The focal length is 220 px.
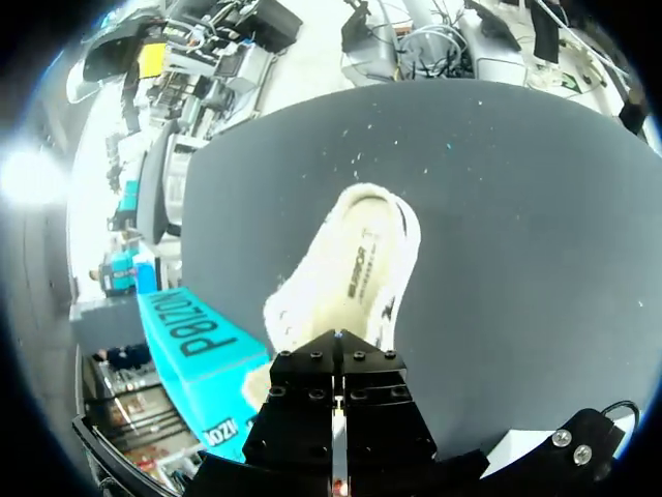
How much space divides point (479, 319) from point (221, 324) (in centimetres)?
41.1

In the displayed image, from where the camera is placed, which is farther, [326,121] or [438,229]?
[326,121]

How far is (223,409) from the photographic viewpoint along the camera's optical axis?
0.780 feet

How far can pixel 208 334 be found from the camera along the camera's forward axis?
31.7cm

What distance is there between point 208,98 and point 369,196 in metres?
2.284

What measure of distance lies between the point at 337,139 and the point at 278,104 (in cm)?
152.6

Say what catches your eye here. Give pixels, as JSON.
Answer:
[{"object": "shoe", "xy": [354, 271]}]

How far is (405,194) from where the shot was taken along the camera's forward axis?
0.642 ft

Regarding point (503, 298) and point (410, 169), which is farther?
point (410, 169)

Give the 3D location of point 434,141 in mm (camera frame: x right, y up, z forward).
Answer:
(94, 108, 175)

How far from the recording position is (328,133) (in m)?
0.236

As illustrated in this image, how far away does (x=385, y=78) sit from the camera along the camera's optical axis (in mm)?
723

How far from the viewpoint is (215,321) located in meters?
0.370

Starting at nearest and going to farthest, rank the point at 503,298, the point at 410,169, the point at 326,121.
the point at 503,298 → the point at 410,169 → the point at 326,121

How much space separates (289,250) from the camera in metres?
0.278

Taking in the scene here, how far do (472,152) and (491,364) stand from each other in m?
0.203

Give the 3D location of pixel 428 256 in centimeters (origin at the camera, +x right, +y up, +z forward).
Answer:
(8.4, -0.2, 18.8)

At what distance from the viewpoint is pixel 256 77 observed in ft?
4.153
